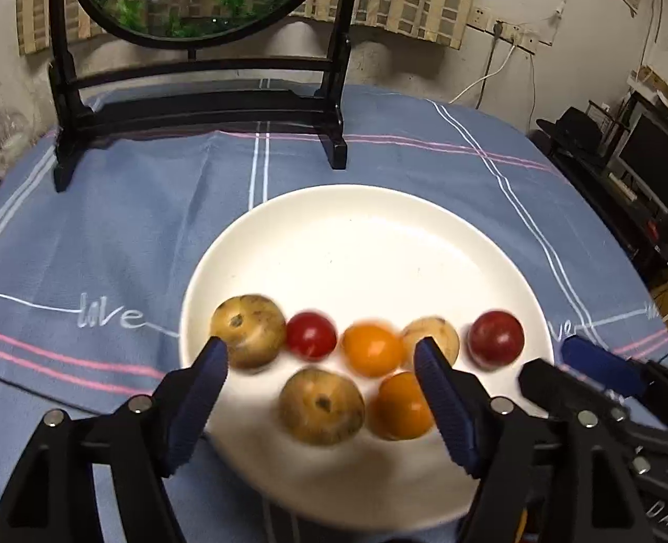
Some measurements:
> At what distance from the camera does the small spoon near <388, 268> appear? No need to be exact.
I don't see the small spoon anywhere in the frame.
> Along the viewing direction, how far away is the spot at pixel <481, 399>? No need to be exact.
I'd estimate 79 millimeters.
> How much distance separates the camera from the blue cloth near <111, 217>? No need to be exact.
239 millimeters, roughly.
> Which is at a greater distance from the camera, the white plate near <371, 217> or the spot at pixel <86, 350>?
The white plate near <371, 217>.
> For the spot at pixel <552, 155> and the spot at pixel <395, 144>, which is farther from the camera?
The spot at pixel <552, 155> lies farther out.
